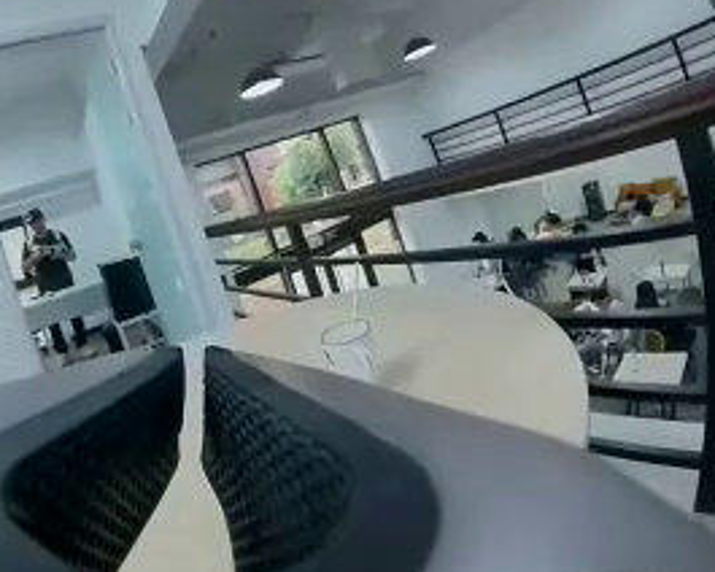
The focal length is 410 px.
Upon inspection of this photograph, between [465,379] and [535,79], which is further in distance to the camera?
[535,79]

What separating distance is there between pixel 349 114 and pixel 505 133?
2665 millimetres

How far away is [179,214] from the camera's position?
201.1 cm

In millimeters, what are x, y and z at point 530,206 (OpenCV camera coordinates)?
(3323, -1335, 8076)

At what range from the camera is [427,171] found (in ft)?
3.631

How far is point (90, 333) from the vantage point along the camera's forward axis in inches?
135.96

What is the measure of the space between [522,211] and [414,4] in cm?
433.9

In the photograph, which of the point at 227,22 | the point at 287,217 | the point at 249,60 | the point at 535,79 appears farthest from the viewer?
the point at 535,79

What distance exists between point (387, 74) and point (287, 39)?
6.994 feet

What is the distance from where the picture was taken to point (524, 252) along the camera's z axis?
1022 mm

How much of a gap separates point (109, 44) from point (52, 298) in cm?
240.4

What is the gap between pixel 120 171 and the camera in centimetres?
227.7

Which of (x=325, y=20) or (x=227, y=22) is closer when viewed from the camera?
(x=227, y=22)

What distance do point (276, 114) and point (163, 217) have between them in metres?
3.788

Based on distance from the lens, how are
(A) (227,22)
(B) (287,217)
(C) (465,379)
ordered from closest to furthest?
1. (C) (465,379)
2. (B) (287,217)
3. (A) (227,22)

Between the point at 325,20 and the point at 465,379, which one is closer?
the point at 465,379

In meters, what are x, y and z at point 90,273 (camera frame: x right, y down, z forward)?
(-2.661, 0.029, 3.635)

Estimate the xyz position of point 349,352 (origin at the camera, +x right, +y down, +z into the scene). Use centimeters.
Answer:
(-1.0, 9.4, 62.4)

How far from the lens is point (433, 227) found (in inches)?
313.08

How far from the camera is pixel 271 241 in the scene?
582.9 cm

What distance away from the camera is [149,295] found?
300.3cm

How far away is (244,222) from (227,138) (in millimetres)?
3590

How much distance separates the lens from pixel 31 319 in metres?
2.836
